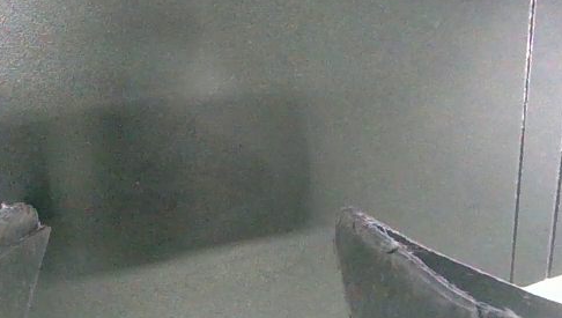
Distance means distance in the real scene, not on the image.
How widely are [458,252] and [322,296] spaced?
59 mm

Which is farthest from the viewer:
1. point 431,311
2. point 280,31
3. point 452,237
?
point 452,237

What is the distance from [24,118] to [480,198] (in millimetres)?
167

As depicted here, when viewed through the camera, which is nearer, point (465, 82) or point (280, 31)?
point (280, 31)

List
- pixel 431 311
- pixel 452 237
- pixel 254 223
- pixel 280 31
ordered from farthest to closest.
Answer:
pixel 452 237, pixel 254 223, pixel 280 31, pixel 431 311

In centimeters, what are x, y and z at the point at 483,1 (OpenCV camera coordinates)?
(6.4, -5.1, 17.2)

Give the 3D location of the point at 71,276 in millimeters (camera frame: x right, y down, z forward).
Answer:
(-68, 38, 154)

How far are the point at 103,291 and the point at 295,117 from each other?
0.086 meters

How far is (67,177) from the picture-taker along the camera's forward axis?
0.465ft

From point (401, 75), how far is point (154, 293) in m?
0.111

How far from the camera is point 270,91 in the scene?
156mm

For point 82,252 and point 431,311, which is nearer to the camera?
point 431,311

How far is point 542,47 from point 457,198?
0.060 m

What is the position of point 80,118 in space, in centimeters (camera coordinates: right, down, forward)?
(-5.8, -1.2, 13.7)

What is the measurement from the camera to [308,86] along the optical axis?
16.0 cm

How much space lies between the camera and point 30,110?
0.131m

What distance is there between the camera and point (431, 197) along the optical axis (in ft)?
0.645

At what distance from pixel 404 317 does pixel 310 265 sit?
8.7 centimetres

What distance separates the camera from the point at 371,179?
18.3 cm

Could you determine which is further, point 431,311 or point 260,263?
point 260,263

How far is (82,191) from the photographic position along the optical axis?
14.5 centimetres

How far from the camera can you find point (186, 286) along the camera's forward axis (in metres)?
0.172

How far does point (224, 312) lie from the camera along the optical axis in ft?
0.598
